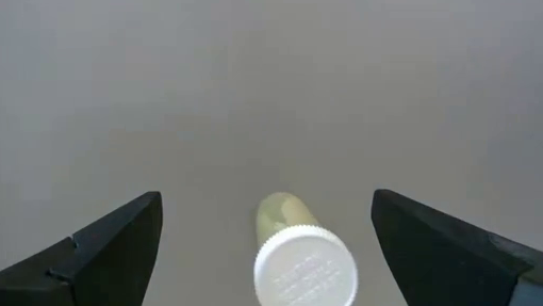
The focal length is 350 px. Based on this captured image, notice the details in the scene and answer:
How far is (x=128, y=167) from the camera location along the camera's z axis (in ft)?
0.492

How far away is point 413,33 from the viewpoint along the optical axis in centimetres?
15.1

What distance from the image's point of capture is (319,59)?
0.150 meters

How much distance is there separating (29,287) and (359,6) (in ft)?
0.485

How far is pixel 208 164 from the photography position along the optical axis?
5.99 inches

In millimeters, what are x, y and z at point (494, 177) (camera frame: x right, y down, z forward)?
(97, 11, 160)

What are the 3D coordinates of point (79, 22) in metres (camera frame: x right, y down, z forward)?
(-0.082, -0.056, 0.142)

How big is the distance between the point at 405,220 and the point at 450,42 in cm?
9.5

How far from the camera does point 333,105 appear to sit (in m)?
0.153

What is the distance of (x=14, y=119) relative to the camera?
14.4 cm

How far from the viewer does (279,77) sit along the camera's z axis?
15.0 cm

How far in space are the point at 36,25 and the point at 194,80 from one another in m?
0.072

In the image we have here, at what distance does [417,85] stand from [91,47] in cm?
14.1

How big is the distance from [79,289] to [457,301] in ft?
0.251

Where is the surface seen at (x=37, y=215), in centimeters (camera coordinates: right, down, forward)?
(-10.6, 2.9, 14.9)

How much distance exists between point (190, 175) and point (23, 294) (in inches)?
4.28

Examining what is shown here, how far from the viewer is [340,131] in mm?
154

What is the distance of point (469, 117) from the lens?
0.157 meters
